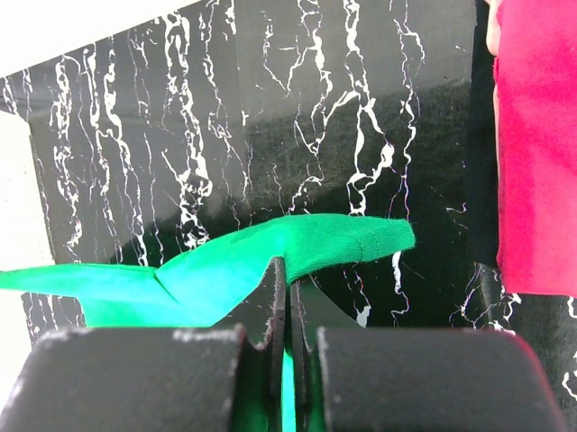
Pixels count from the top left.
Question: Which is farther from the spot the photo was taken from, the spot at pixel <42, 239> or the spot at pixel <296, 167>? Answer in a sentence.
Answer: The spot at pixel <42, 239> is further away.

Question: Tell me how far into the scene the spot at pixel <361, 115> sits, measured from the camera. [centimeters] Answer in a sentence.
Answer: Its depth is about 32.3 cm.

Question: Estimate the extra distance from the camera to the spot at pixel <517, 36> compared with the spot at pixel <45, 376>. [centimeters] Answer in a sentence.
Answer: The spot at pixel <517, 36> is 15.8 cm farther back.

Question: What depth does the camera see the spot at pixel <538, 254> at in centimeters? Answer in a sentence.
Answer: It's roughly 24.3 cm from the lens.

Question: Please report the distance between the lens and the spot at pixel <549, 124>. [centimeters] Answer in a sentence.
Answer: I'd say 20.6 cm.

